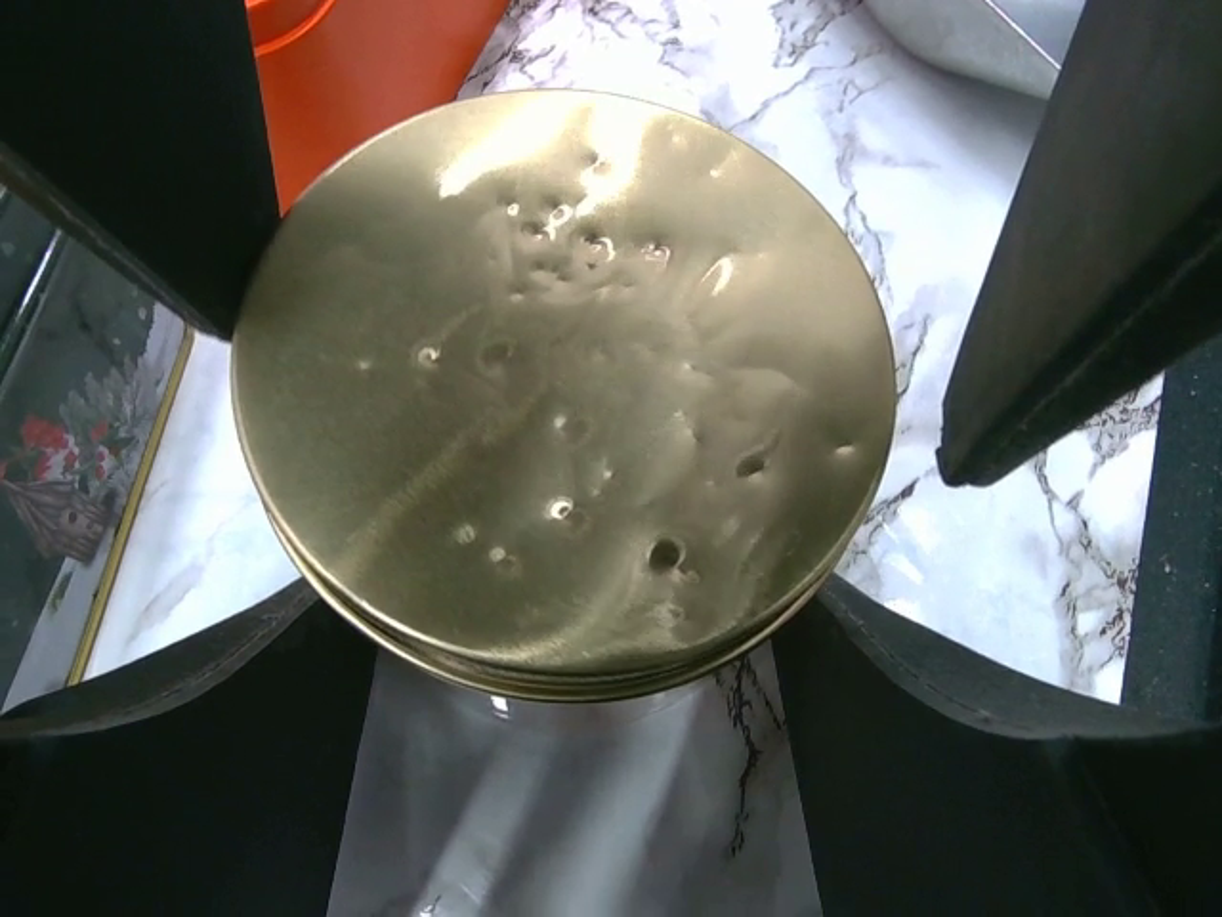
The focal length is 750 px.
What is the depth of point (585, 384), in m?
0.090
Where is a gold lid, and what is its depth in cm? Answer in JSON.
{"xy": [566, 381], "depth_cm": 9.0}
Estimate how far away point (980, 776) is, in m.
0.063
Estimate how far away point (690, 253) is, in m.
0.096
